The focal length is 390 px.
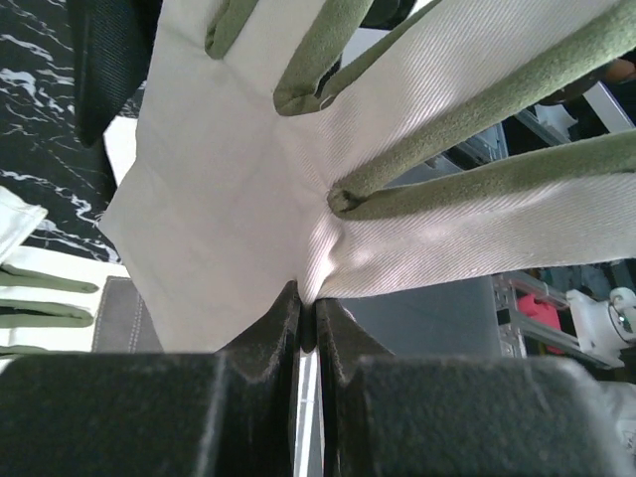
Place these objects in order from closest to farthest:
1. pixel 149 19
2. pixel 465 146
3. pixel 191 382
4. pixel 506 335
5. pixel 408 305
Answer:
pixel 191 382
pixel 149 19
pixel 408 305
pixel 506 335
pixel 465 146

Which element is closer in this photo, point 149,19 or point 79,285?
point 149,19

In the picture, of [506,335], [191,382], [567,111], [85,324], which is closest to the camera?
[191,382]

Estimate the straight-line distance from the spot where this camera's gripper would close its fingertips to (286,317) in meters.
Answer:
0.046

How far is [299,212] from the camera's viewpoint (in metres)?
0.125

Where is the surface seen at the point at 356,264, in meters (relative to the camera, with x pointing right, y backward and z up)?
(0.014, -0.124, -0.007)

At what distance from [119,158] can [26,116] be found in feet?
0.348

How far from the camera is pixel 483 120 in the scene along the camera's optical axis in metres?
0.090

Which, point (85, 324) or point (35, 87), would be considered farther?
point (35, 87)

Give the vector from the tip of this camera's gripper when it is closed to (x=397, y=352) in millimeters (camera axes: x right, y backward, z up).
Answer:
(134, -448, -151)

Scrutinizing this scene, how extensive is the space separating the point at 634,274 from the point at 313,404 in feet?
4.000

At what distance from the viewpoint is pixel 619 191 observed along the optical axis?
8.8cm

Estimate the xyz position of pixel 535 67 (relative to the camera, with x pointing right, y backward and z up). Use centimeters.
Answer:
(4.8, -8.2, 3.7)

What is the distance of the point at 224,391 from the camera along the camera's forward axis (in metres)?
0.036

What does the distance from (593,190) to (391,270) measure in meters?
0.055

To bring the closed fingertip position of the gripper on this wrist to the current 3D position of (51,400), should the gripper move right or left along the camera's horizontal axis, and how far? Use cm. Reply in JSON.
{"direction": "left", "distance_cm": 2.0}

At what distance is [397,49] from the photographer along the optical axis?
89 millimetres

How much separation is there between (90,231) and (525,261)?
0.440 m

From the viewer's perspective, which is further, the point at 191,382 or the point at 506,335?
the point at 506,335

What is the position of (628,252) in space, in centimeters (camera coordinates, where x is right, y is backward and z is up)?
(8.1, -9.8, -0.3)

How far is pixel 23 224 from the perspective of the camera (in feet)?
1.251

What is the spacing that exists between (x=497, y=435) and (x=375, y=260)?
0.091 meters

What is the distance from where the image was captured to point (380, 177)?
10.7 centimetres

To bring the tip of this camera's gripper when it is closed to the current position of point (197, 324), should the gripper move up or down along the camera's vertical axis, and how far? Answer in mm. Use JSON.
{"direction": "down", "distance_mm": 19}

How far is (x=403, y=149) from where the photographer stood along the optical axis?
100 mm

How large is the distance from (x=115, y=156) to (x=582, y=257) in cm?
48.4

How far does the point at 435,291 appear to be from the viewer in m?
0.706
